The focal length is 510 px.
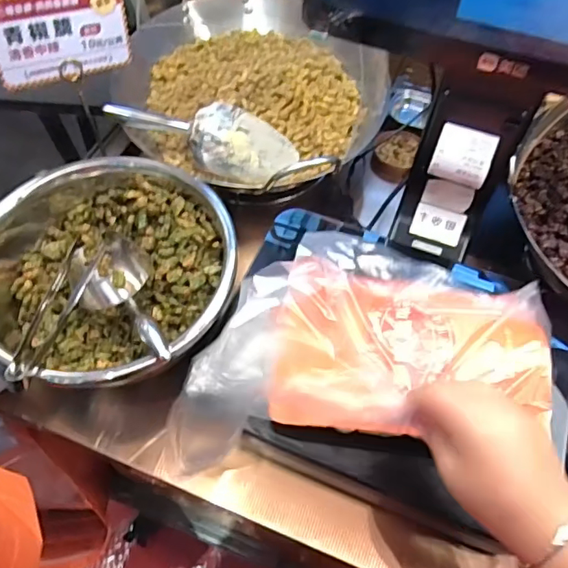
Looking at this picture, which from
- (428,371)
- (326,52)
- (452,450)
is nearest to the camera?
(452,450)

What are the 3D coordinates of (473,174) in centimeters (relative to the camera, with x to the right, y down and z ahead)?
(19.0, -11.0, 51.3)

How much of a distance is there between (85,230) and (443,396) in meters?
0.480

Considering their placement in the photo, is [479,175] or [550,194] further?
[550,194]

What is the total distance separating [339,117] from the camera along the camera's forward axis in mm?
688

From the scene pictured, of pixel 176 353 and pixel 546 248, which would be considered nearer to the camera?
pixel 176 353

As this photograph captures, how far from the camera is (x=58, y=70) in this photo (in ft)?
1.819

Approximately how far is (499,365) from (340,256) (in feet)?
0.603

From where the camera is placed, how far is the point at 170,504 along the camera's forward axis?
1.170m

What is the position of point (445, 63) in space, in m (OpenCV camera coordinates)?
(0.207, -0.283, 0.659)

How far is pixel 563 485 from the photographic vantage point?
353 mm

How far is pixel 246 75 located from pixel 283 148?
0.103m

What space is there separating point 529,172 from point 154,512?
1.048 meters

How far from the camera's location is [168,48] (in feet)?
2.414

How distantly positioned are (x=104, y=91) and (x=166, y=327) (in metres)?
0.328

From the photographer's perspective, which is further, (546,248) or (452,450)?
(546,248)

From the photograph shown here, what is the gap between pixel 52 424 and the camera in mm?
652

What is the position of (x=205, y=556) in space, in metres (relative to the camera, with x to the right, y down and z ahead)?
(-0.196, 0.679, 1.275)

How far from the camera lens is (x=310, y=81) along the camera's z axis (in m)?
0.695

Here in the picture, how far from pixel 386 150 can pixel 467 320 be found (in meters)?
0.354

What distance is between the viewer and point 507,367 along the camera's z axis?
477 millimetres

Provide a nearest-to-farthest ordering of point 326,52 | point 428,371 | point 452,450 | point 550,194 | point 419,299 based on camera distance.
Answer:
point 452,450 < point 428,371 < point 419,299 < point 550,194 < point 326,52

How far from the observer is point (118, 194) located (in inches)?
25.21
